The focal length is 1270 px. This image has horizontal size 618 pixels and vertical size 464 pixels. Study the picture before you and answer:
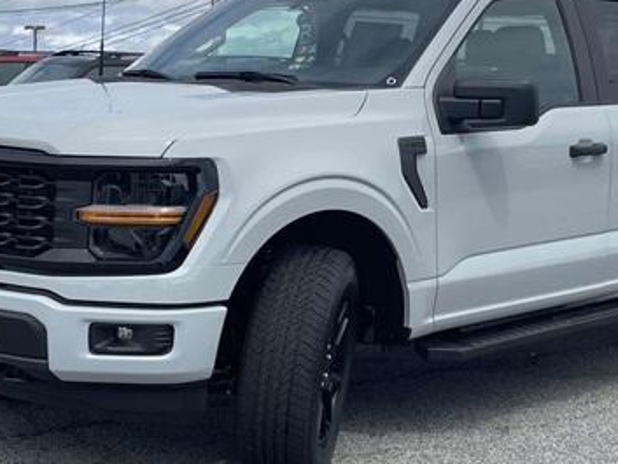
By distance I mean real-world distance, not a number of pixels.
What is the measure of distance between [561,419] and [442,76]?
5.52 feet

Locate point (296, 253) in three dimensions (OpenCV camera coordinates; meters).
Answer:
(-0.04, 0.08, 4.65)

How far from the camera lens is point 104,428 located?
531 cm

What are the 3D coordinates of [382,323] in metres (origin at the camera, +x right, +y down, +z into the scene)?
(0.30, 0.37, 5.16)

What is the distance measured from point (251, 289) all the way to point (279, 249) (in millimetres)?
182

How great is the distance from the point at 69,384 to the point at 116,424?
111cm

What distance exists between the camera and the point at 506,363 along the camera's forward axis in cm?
679

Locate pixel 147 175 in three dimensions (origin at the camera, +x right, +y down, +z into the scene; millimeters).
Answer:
(-538, -187, 4244)

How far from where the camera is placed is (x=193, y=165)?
4.25 m

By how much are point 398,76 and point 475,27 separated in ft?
1.78

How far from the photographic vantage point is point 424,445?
5.24m

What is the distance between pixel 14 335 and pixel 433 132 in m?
1.83

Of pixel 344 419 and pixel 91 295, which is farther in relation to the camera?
pixel 344 419

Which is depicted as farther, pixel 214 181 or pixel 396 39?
pixel 396 39

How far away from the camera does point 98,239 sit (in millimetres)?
4271

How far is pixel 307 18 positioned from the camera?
5.66 m

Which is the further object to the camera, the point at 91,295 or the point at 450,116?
the point at 450,116

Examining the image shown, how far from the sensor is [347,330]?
4836mm

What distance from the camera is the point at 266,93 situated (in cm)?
480

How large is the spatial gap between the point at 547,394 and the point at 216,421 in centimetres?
171

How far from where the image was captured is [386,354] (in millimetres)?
6866
